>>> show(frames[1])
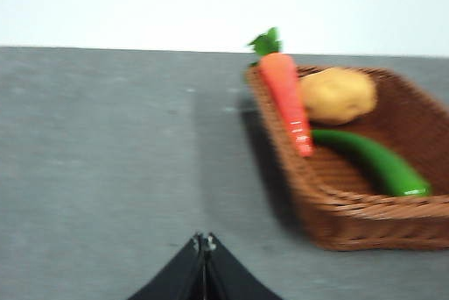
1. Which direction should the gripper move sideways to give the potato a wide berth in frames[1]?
left
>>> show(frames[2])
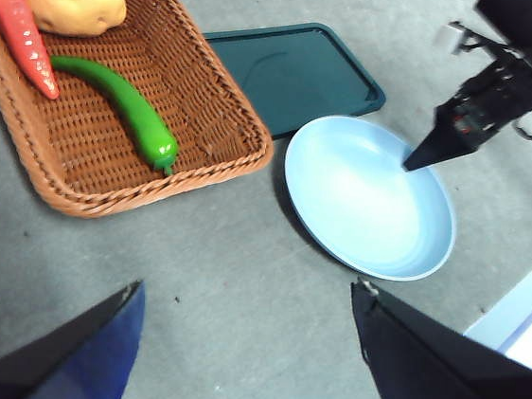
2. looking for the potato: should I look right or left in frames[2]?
left
